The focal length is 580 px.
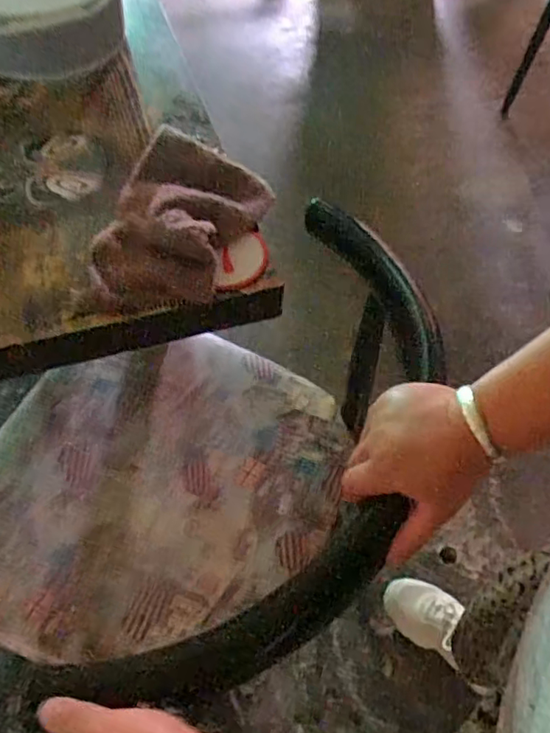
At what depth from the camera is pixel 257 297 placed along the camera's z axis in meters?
0.54

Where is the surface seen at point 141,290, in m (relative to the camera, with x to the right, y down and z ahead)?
(-0.118, -0.067, 0.514)

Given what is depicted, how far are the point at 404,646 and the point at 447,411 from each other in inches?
31.13

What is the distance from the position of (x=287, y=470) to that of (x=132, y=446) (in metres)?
0.20

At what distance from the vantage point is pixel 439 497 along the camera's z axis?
38.1 cm

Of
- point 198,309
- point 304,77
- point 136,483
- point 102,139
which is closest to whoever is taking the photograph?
point 198,309

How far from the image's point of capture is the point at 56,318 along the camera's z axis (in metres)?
0.51

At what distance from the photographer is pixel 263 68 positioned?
2.09 m

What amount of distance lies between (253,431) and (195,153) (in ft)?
1.17

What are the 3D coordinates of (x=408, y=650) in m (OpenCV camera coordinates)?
(0.233, 0.496, 1.017)

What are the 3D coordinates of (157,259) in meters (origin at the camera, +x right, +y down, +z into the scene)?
(-0.103, -0.094, 0.508)

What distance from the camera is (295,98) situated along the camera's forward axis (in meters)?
1.91

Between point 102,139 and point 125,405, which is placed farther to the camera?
point 125,405

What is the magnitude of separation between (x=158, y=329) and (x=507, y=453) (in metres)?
0.31

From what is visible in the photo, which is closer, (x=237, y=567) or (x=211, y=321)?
(x=211, y=321)

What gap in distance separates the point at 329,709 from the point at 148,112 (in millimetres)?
955

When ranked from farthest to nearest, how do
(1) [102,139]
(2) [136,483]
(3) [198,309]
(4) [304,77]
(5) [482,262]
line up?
(4) [304,77] → (5) [482,262] → (2) [136,483] → (1) [102,139] → (3) [198,309]

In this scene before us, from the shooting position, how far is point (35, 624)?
62.3 centimetres

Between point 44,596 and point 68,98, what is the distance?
54.9 centimetres

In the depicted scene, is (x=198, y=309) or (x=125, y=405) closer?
(x=198, y=309)

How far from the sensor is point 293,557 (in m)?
0.70

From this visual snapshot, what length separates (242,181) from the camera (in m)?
0.60

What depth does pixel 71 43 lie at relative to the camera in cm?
65.6
